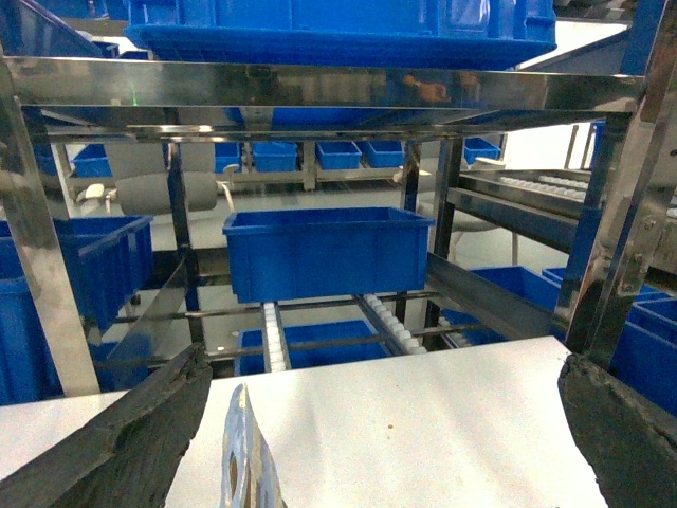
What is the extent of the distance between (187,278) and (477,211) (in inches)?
29.92

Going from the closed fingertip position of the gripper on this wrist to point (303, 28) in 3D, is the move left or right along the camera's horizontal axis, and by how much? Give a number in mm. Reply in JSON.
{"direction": "left", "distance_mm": 47}

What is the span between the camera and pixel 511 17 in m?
0.413

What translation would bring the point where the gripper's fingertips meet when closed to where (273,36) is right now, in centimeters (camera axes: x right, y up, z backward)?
(-7.2, 21.6, -26.0)

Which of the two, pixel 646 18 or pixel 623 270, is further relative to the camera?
pixel 623 270

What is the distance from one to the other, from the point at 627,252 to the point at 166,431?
0.652 meters

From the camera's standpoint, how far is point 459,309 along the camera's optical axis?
3.169 feet

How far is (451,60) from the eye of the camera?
430mm

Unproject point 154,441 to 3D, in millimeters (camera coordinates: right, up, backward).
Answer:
(-35, -33, -78)

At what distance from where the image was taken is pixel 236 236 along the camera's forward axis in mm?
873

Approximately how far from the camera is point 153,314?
80.6 centimetres

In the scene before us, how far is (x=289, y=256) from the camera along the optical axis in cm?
89.6

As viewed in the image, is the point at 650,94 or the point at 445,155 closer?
the point at 650,94

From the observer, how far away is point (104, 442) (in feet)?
0.220

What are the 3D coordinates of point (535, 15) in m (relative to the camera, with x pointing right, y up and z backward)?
(0.183, 0.240, -0.412)

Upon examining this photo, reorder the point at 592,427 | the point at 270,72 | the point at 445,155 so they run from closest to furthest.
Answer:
the point at 592,427 → the point at 270,72 → the point at 445,155

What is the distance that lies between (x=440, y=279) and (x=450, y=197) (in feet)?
0.766

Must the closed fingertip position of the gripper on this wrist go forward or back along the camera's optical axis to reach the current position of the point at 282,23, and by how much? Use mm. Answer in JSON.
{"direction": "forward", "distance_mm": 263}

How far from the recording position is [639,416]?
0.254ft

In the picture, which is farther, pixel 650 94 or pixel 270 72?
pixel 650 94

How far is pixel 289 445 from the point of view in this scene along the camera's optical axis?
43.0 centimetres

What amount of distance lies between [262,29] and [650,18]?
41.2cm

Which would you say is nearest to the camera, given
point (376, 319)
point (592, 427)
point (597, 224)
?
point (592, 427)

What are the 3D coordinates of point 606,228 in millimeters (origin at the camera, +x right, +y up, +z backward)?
(345, 45, -563)

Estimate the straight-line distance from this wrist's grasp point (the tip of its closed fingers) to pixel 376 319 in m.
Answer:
0.766

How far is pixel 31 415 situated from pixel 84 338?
101mm

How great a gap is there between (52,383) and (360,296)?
23.64 inches
